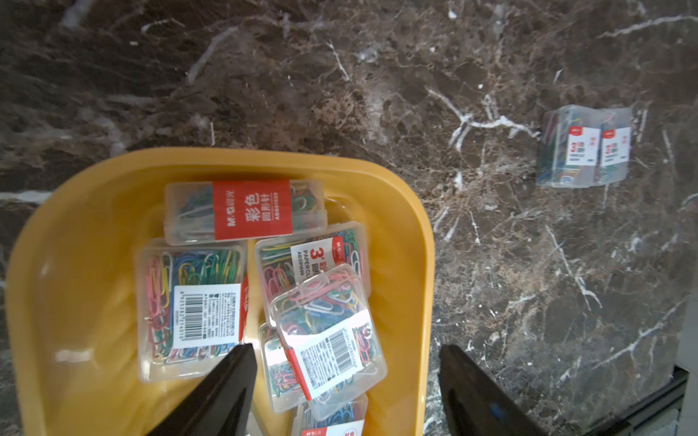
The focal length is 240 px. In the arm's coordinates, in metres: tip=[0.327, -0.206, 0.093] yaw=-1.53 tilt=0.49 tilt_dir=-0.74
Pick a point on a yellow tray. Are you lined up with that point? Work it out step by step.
Yellow tray: at (69, 294)
Where the gripper would land: (321, 310)
Error right in the picture ≈ -0.096 m
Error up in the picture ≈ 0.025 m
Picture right, in the arm's axes = (cos(yaw), sin(yaw)) = (cos(-1.53), sin(-1.53)) = (0.041, -0.999)
Picture up, in the arm's axes = (-sin(yaw), cos(yaw)) = (0.999, 0.041)
Move = error right × picture right + error up × picture up = -0.096 × (0.041, -0.999) + 0.025 × (0.999, 0.041) = (0.021, 0.097) m
New position = tip + move = (0.327, -0.206) + (0.021, 0.097) = (0.348, -0.109) m
Distance to move = √(0.021² + 0.097²) = 0.099 m
Lined up (within 0.02 m)? 0.099 ≥ 0.02, so no
